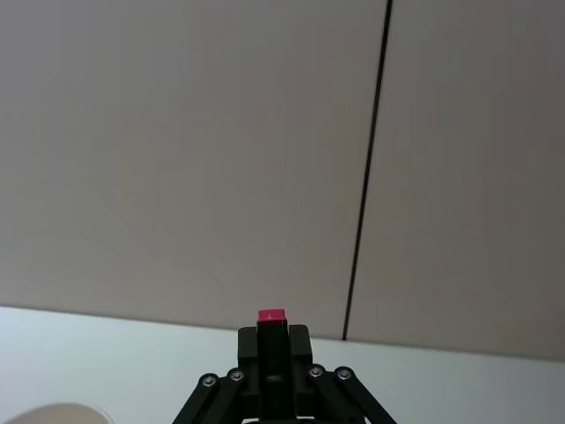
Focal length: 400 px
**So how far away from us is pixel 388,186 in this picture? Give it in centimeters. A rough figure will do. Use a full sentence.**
Pixel 388,186 is at a depth of 35 centimeters.

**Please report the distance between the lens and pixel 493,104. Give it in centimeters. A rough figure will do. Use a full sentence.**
The z-distance from the camera to pixel 493,104 is 30 centimeters.

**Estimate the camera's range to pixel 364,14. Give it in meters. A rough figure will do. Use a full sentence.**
In this image, the depth of pixel 364,14 is roughly 0.28 meters.

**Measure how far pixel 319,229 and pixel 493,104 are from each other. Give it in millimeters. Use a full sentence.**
Measured in 3D, the distance from pixel 319,229 to pixel 493,104 is 172 millimeters.

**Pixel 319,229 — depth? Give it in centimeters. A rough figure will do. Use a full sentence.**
Relative to the camera, pixel 319,229 sits at a depth of 38 centimeters.

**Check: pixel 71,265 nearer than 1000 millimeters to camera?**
Yep

